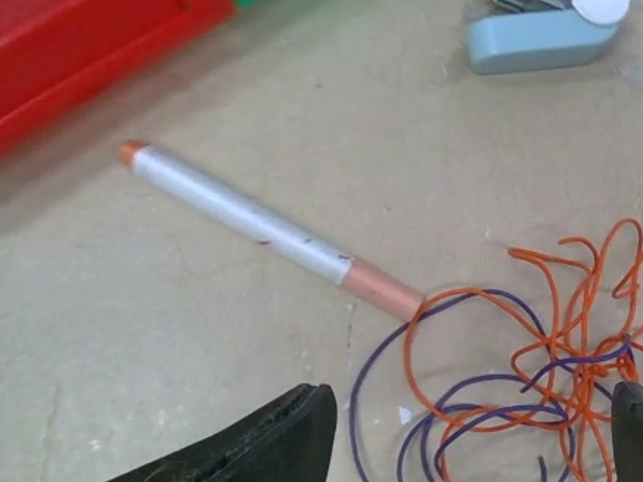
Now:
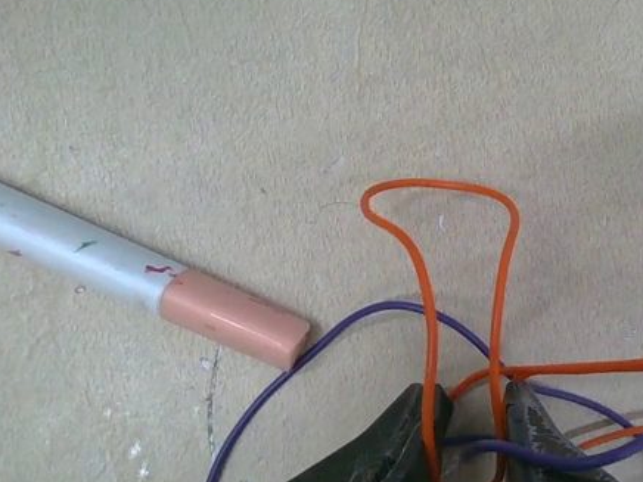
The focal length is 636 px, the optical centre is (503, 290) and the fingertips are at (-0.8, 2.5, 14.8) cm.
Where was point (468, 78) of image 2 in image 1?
[506, 153]
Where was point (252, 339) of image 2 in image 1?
[397, 302]
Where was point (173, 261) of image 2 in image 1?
[339, 246]
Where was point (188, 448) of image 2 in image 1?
[335, 355]
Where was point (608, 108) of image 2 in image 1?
[585, 174]
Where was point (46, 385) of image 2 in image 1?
[257, 311]
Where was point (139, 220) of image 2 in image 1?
[315, 220]
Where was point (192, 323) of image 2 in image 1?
[361, 289]
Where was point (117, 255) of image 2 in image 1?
[325, 248]
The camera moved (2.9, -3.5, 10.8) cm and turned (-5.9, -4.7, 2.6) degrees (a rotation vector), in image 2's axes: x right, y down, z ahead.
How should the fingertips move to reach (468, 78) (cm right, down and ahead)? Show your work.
In image 1: (506, 153)
Lens distortion: small
With the camera's turn undone = (506, 153) rotated by (5.9, 4.7, -2.6) degrees = (551, 81)
Disparity in x = 551 − 468 = 83 px
Pixels from centre = 551 − 503 = 48 px
Depth = (focal length × move right − pixels from centre × move ahead) ÷ disparity = (636 × 2.9 − 48 × 10.8) ÷ 83 = (1844.4 − 518.4) ÷ 83 = 1326 ÷ 83 = 16.0 cm
Right of the camera = (x − centre x) × depth ÷ focal length = (468 − 503) × 16.0 ÷ 636 = -0.9 cm
Down from the camera = (y − centre y) × depth ÷ focal length = (78 − 290) × 16.0 ÷ 636 = -5.3 cm
From the fingertips = (right, down, depth) − fingertips = (-0.9, -5.3, 16.0) − (-0.8, 2.5, 14.8) = (-0.1, -7.8, 1.2) cm
Is that point where the fingertips would close? no
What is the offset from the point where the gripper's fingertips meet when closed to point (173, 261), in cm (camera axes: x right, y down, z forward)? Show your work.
In image 1: (339, 246)
Lens distortion: small
With the camera's turn undone = (339, 246) rotated by (5.9, 4.7, -2.6) degrees = (389, 187)
Disparity in x = 389 − 173 = 216 px
Pixels from centre = 389 − 503 = -114 px
Depth = (focal length × move right − pixels from centre × move ahead) ÷ disparity = (636 × 2.9 − (-114) × 10.8) ÷ 216 = (1844.4 − (-1231.2)) ÷ 216 = 3075.6 ÷ 216 = 14.2 cm
Right of the camera = (x − centre x) × depth ÷ focal length = (173 − 503) × 14.2 ÷ 636 = -7.4 cm
Down from the camera = (y − centre y) × depth ÷ focal length = (261 − 290) × 14.2 ÷ 636 = -0.6 cm
From the fingertips = (right, down, depth) − fingertips = (-7.4, -0.6, 14.2) − (-0.8, 2.5, 14.8) = (-6.6, -3.1, -0.6) cm
Is that point where the fingertips would close? no
